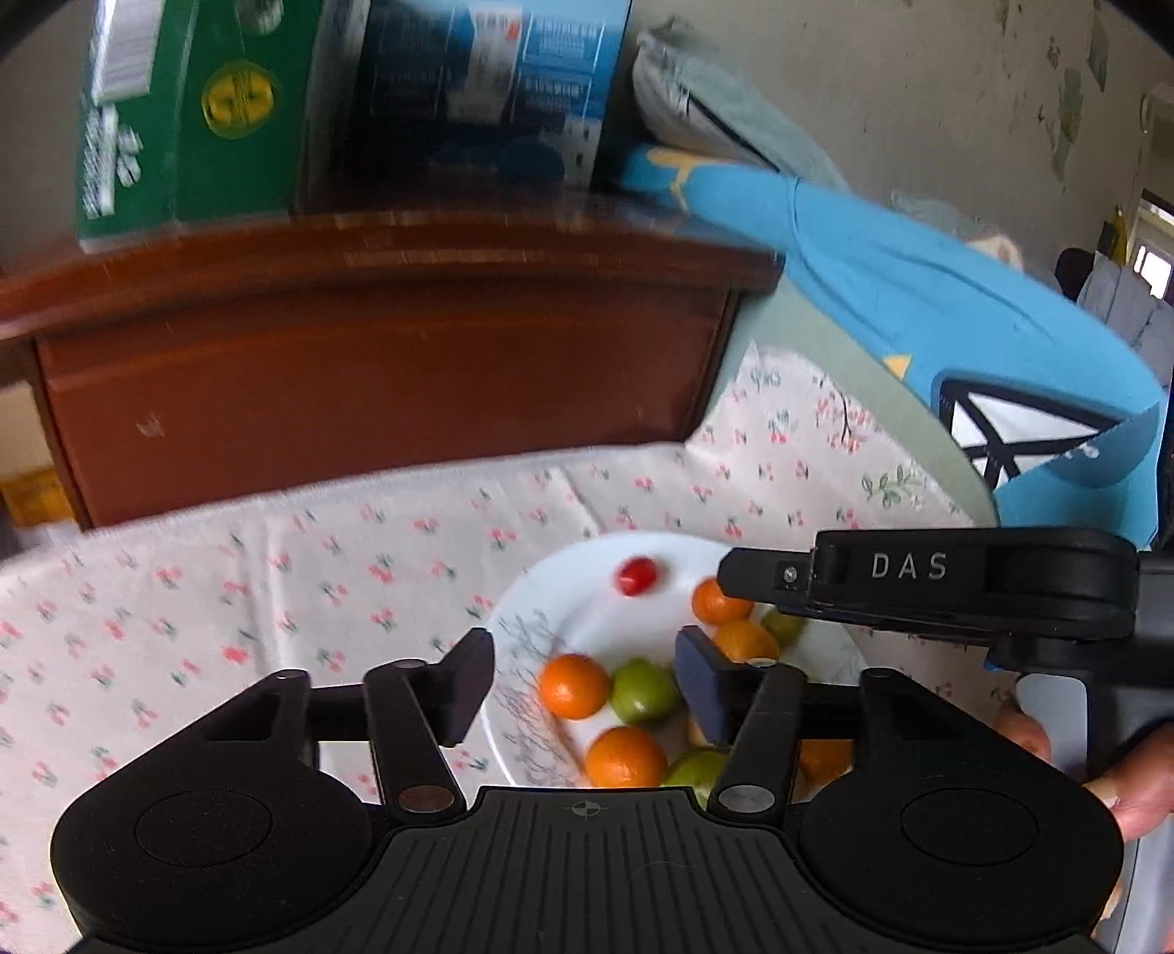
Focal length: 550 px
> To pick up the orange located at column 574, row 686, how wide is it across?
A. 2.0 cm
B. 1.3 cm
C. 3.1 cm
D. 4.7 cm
C
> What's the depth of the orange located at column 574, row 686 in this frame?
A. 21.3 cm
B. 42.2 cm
A
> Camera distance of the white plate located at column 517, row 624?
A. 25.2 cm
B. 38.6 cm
A
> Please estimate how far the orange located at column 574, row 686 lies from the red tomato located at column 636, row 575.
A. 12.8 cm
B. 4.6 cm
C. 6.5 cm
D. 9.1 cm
D
